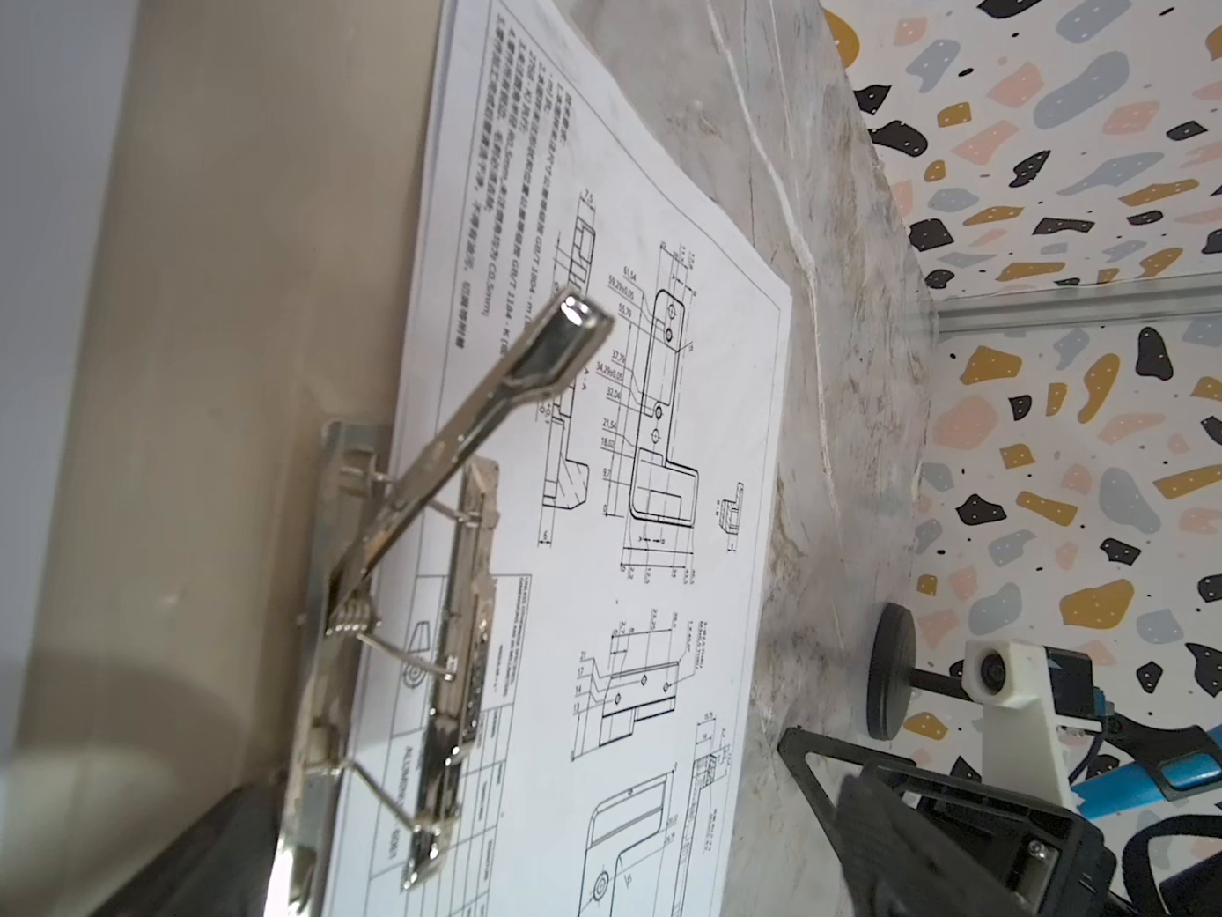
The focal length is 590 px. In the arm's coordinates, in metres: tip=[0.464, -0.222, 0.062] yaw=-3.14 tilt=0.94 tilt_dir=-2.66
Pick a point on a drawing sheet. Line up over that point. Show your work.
Drawing sheet: pixel (573, 887)
Where the gripper would land: (391, 733)
Gap right in the image ≈ 0.066 m
Gap up in the image ≈ -0.072 m
Image right, in the arm's axes = (cos(yaw), sin(yaw)) = (cos(-3.14), sin(-3.14)) = (-1.000, -0.002)
Image up, in the arm's axes = (-sin(yaw), cos(yaw)) = (0.002, -1.000)
Move = gap right * image right + gap up * image up = 0.066 * (-1.000, -0.002) + (-0.072) * (0.002, -1.000) = (-0.066, 0.072) m
New position = tip + move = (0.464, -0.222) + (-0.066, 0.072) = (0.398, -0.150) m
Distance to move = sqrt((-0.066)^2 + 0.072^2) = 0.098 m
Already lined up (within 0.02 m)? 0.098 >= 0.02, so no
